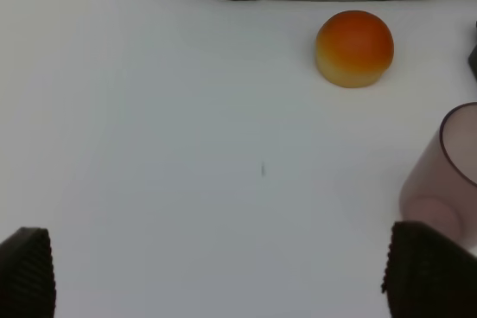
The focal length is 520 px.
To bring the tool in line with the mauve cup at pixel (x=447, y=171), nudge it right.
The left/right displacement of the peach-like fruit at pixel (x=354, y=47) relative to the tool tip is 4.9 inches to the right.
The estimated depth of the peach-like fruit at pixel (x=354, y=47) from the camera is 17.3 inches.
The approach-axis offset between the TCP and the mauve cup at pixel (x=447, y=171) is 6.6 inches.
